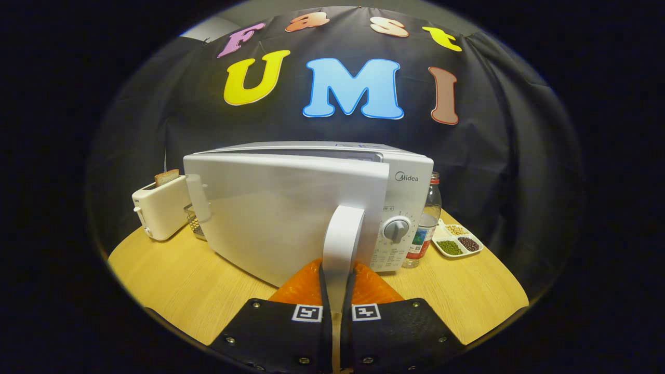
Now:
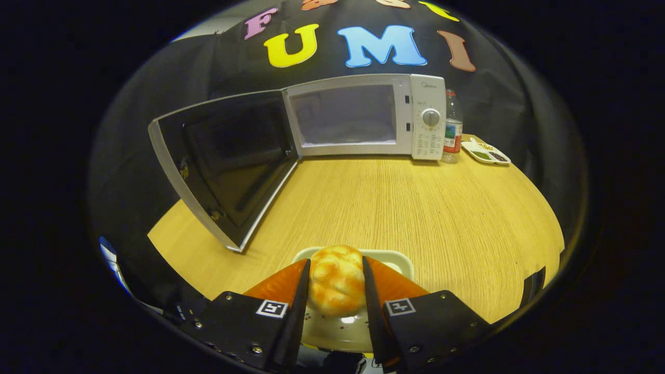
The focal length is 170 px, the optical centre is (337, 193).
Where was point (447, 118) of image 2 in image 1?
[420, 221]
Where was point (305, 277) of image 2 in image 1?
on the gripper
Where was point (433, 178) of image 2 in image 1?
hidden
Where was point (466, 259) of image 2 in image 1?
out of view
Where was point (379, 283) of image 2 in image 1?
on the gripper
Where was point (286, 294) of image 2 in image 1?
on the gripper
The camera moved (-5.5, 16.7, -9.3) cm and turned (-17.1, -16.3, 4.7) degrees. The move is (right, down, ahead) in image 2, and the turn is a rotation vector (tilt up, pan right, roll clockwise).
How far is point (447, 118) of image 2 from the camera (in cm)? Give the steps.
In image 1: (420, 221)
Lens distortion: too large to triangulate
Estimated depth ≈ 29.5 cm
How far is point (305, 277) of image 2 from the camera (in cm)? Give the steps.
In image 1: it moves with the camera, so can't triangulate
Estimated depth ≈ 10.6 cm
